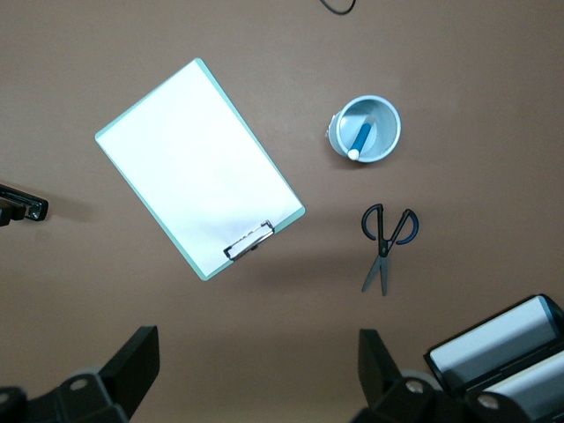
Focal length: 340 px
**fingertips to the blue marker under 700 mm?
[1] No
[2] Yes**
2

